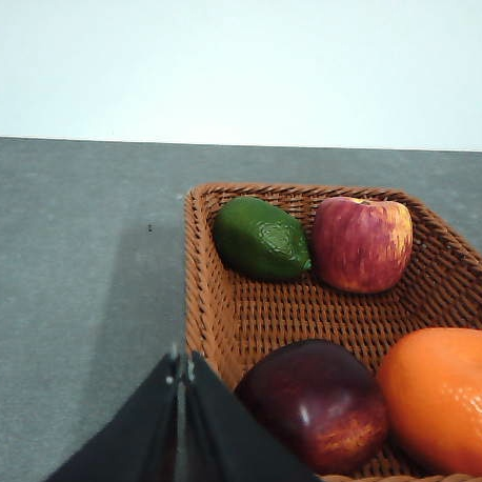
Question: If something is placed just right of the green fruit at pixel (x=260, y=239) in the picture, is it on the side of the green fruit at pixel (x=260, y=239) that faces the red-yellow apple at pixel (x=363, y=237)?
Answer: Yes.

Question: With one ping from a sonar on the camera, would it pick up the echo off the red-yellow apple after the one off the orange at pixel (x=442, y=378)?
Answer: Yes.

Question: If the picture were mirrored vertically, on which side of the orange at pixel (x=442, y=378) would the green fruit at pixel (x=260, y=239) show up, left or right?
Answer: Left.

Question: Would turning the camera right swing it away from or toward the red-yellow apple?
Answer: Toward.

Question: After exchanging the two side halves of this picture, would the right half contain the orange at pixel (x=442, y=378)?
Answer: No.

